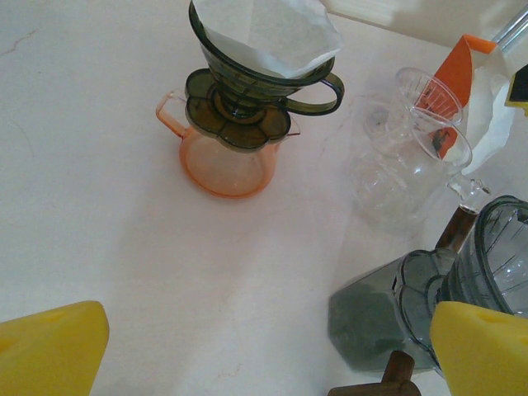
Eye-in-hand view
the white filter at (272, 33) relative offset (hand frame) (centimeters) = 0.3 right, 7.8 up, 19.1 forward
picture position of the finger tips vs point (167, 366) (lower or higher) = higher
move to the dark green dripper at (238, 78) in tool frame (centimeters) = 2.0 left, 5.0 up, 15.6 forward
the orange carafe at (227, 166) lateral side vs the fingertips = left
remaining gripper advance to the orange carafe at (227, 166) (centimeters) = 25.9
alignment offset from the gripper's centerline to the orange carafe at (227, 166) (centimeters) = 4.3 left, 4.8 down
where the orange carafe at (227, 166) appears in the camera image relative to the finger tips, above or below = above
